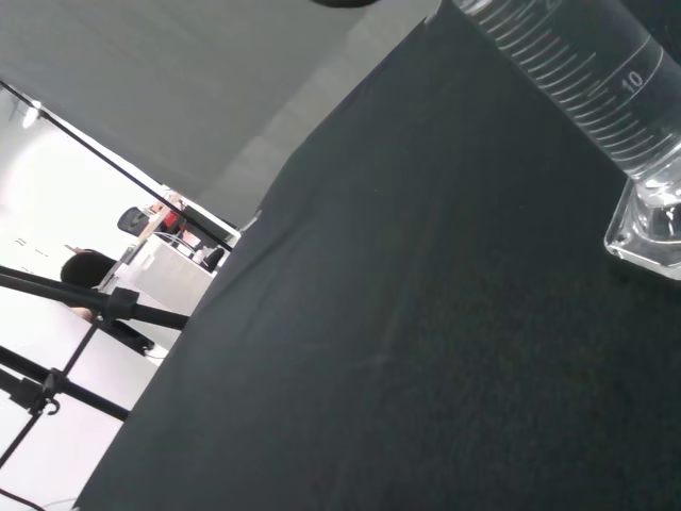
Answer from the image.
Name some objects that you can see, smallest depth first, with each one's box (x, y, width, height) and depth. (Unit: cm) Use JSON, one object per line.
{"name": "clear graduated cylinder", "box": [454, 0, 227, 207], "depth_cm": 15.0}
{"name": "black tripod stand", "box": [0, 266, 188, 202], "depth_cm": 83.5}
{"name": "white desk", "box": [0, 287, 156, 217], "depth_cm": 211.0}

